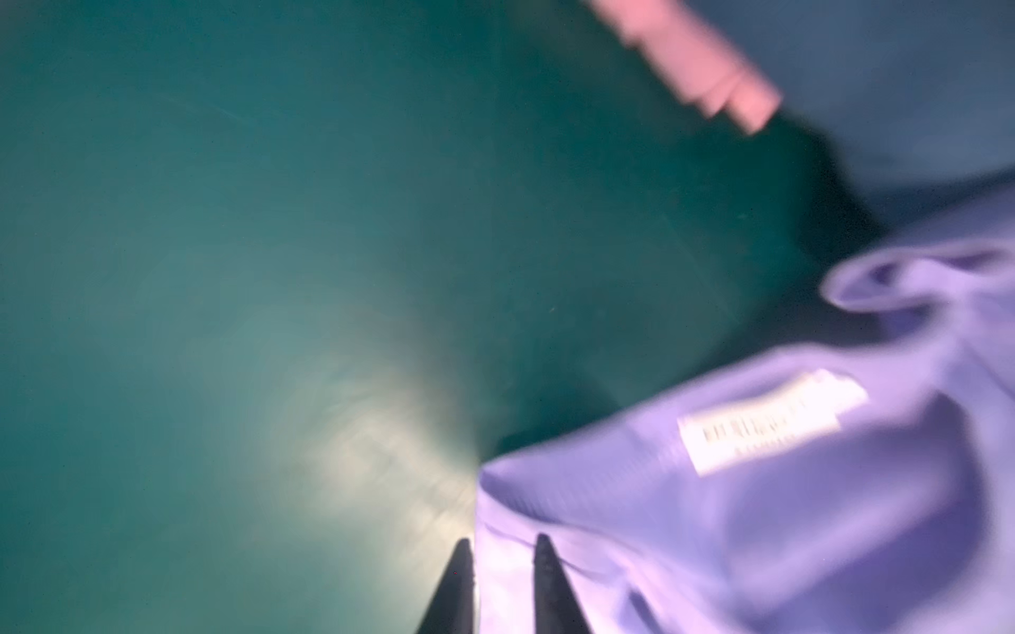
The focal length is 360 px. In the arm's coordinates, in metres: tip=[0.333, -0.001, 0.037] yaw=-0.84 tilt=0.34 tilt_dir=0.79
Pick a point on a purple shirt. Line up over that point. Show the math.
Purple shirt: at (798, 498)
Going straight down, the gripper lands at: (501, 470)
Gap right in the picture ≈ 0.102 m
Gap up in the picture ≈ -0.009 m
Picture right, in the arm's axes = (cos(yaw), sin(yaw)) = (cos(-0.84), sin(-0.84)) = (0.667, -0.745)
Picture up, in the arm's axes = (-sin(yaw), cos(yaw)) = (0.745, 0.667)
Move = gap right · picture right + gap up · picture up = 0.102 · (0.667, -0.745) + (-0.009) · (0.745, 0.667) = (0.061, -0.082) m
Target = tip + move = (0.333, -0.001) + (0.061, -0.082) = (0.394, -0.083) m
Length of the move = √(0.061² + (-0.082)²) = 0.102 m
Already lined up (within 0.02 m)? 0.102 ≥ 0.02, so no
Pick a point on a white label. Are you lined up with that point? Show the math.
White label: at (756, 428)
Going straight down, the gripper lands at: (501, 470)
Gap right in the picture ≈ 0.087 m
Gap up in the picture ≈ 0.015 m
Picture right, in the arm's axes = (cos(yaw), sin(yaw)) = (cos(-0.84), sin(-0.84)) = (0.667, -0.745)
Picture up, in the arm's axes = (-sin(yaw), cos(yaw)) = (0.745, 0.667)
Move = gap right · picture right + gap up · picture up = 0.087 · (0.667, -0.745) + 0.015 · (0.745, 0.667) = (0.069, -0.055) m
Target = tip + move = (0.333, -0.001) + (0.069, -0.055) = (0.402, -0.056) m
Length of the move = √(0.069² + (-0.055)²) = 0.088 m
Lined up (within 0.02 m)? 0.088 ≥ 0.02, so no
